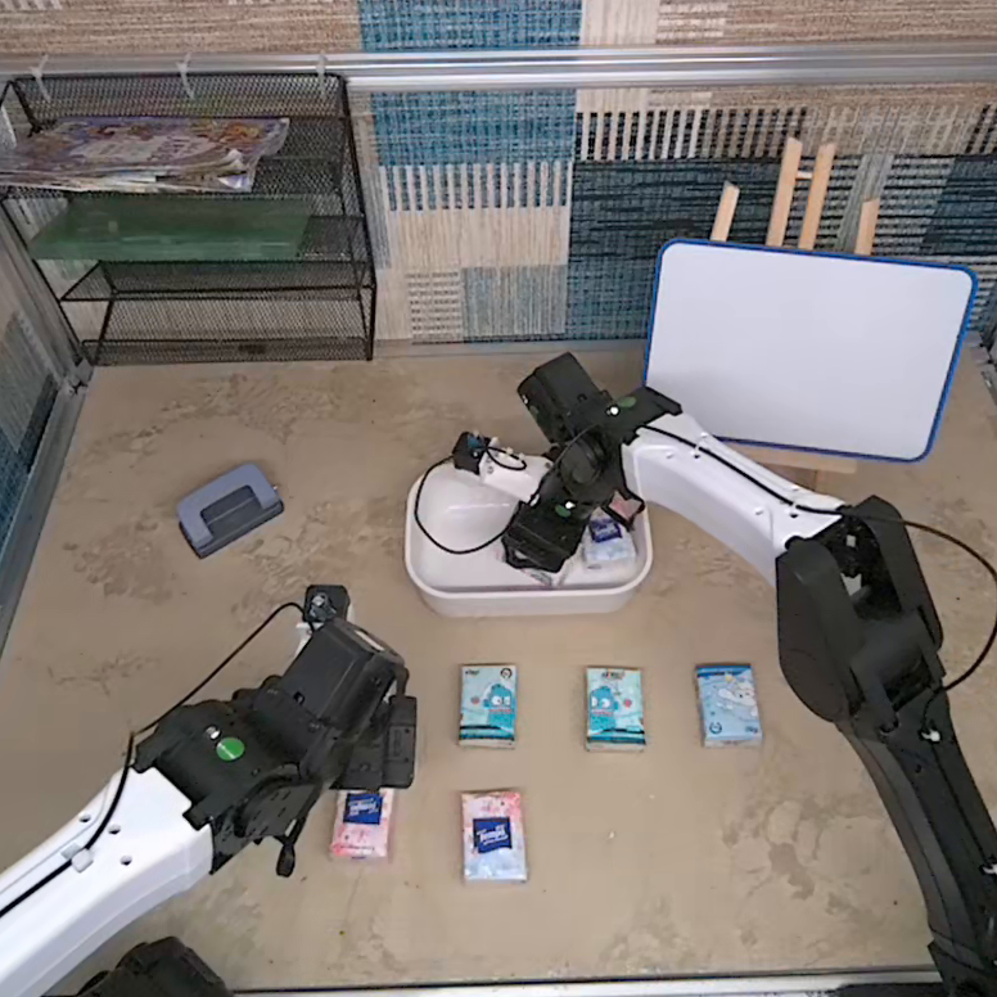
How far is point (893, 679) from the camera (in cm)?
63.3
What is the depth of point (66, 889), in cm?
47.7
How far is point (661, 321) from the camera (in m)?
0.984
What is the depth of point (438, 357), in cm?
124.3
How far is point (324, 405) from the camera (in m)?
1.175
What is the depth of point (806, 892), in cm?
82.7
